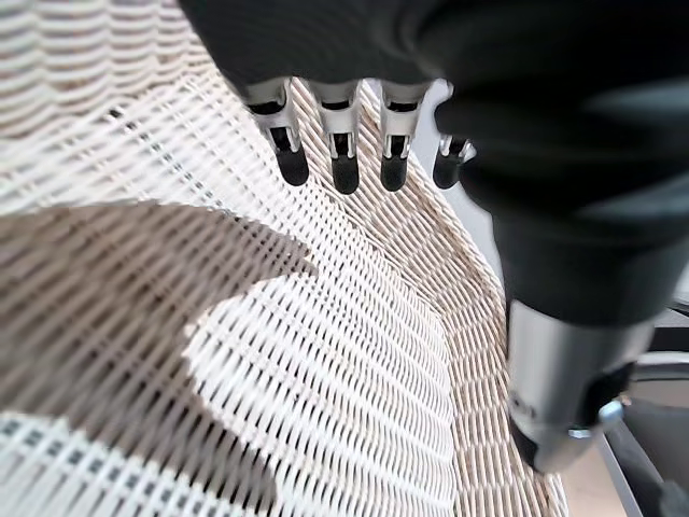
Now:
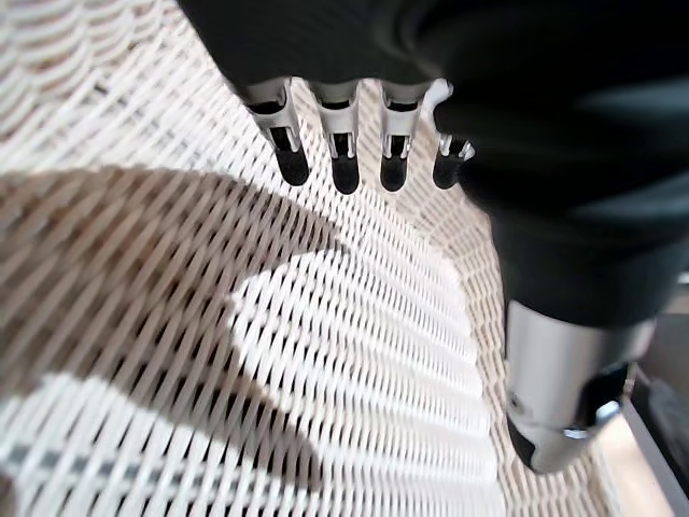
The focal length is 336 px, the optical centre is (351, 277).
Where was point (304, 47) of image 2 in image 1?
on the gripper
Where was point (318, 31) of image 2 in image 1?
on the gripper
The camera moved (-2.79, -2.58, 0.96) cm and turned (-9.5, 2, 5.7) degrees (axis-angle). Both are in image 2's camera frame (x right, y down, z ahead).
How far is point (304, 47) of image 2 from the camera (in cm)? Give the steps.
Same point in image 1: it moves with the camera, so can't triangulate
Estimated depth ≈ 6.5 cm
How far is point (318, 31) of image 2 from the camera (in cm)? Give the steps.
Same point in image 1: it moves with the camera, so can't triangulate
Estimated depth ≈ 6.1 cm
